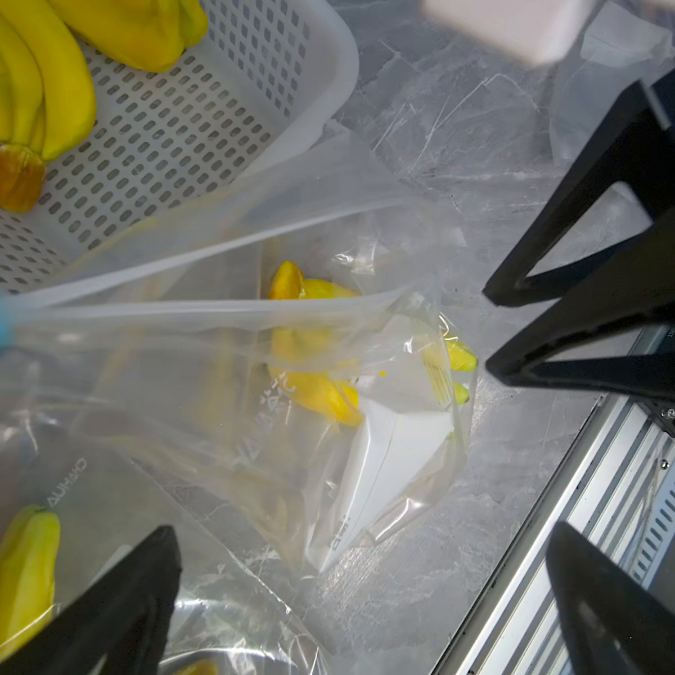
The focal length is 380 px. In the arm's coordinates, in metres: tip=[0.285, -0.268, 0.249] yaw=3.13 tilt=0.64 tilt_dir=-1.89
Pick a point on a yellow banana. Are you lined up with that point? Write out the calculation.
Yellow banana: pixel (19, 586)
Spot straight below the gripper: (307, 433)
Gap right in the picture ≈ -0.164 m
Gap up in the picture ≈ -0.068 m
Picture right, in the arm's axes = (cos(yaw), sin(yaw)) = (cos(3.13), sin(3.13)) = (-1.000, 0.012)
Picture up, in the arm's axes = (-sin(yaw), cos(yaw)) = (-0.012, -1.000)
Move = gap right · picture right + gap up · picture up = -0.164 · (-1.000, 0.012) + (-0.068) · (-0.012, -1.000) = (0.165, 0.066) m
Goal = tip + move = (0.285, -0.268) + (0.165, 0.066) = (0.450, -0.202) m
Distance to move = √(0.165² + 0.066²) = 0.178 m
Lined up (within 0.02 m)? 0.178 ≥ 0.02, so no
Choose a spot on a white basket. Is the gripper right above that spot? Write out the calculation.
White basket: pixel (192, 125)
Spot straight below the gripper: (307, 433)
Gap right in the picture ≈ -0.101 m
Gap up in the picture ≈ 0.242 m
Picture right, in the arm's axes = (cos(yaw), sin(yaw)) = (cos(3.13), sin(3.13)) = (-1.000, 0.012)
Picture up, in the arm's axes = (-sin(yaw), cos(yaw)) = (-0.012, -1.000)
Move = gap right · picture right + gap up · picture up = -0.101 · (-1.000, 0.012) + 0.242 · (-0.012, -1.000) = (0.098, -0.243) m
Goal = tip + move = (0.285, -0.268) + (0.098, -0.243) = (0.383, -0.511) m
Distance to move = √(0.098² + (-0.243)²) = 0.262 m
Lined up (within 0.02 m)? 0.262 ≥ 0.02, so no
